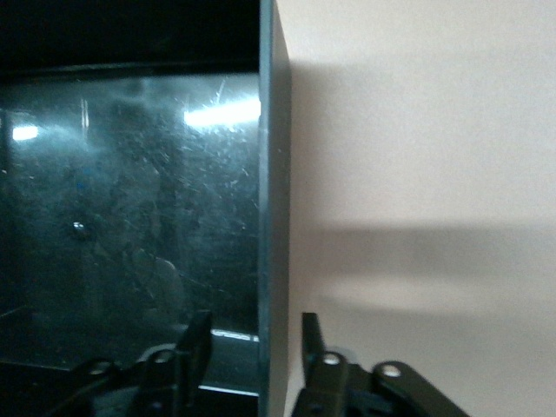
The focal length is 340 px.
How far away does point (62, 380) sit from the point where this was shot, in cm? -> Point (62, 380) sits 10.4 cm from the camera.
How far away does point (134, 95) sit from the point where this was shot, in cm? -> Point (134, 95) sits 22.6 cm from the camera.
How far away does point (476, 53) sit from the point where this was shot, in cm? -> Point (476, 53) sits 18.1 cm from the camera.
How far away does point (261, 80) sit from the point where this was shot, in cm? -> Point (261, 80) sits 10.9 cm from the camera.
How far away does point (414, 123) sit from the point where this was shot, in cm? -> Point (414, 123) sits 19.0 cm from the camera.
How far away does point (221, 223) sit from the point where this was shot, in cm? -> Point (221, 223) sits 22.3 cm from the camera.
